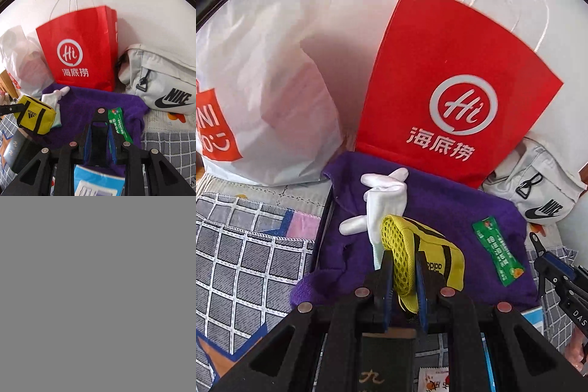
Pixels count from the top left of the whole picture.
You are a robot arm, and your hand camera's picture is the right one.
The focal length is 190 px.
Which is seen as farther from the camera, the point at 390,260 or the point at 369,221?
the point at 369,221

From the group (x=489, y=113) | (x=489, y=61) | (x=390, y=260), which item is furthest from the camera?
(x=489, y=113)

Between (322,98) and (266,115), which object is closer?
(266,115)

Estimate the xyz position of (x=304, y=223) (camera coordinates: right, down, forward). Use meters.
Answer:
(-0.110, 0.032, 0.214)

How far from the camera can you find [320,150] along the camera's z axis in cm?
22.2

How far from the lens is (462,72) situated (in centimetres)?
15.7

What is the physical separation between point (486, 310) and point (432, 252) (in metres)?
0.07

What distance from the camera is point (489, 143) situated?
0.755 feet

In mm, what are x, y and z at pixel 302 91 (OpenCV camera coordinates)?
(-87, -101, 142)

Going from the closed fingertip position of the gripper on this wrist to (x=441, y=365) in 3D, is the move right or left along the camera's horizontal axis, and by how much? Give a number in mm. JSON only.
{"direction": "right", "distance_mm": 50}

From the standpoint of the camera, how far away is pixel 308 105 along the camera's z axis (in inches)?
6.30

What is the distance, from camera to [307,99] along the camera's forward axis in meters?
0.15

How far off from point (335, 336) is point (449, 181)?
0.894 ft

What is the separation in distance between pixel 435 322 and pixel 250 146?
198 millimetres

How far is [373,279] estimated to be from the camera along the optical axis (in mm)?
85

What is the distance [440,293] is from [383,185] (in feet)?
0.54

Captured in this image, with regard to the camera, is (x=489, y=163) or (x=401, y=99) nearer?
(x=401, y=99)

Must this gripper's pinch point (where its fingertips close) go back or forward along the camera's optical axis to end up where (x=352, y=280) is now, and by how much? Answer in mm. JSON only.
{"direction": "forward", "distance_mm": 61}

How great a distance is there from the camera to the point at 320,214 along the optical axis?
229 mm

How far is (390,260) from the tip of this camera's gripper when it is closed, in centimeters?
2.4

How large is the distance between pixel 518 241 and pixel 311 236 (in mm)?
336

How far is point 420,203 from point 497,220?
15.7cm

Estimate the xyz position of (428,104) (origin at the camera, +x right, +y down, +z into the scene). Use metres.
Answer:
(0.041, -0.107, 0.196)

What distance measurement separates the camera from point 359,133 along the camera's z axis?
24.1cm

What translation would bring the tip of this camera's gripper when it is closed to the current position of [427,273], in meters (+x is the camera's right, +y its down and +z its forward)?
(0.010, -0.005, -0.041)

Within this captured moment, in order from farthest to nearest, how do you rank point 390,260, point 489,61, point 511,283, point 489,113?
point 511,283 → point 489,113 → point 489,61 → point 390,260

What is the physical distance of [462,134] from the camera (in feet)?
0.73
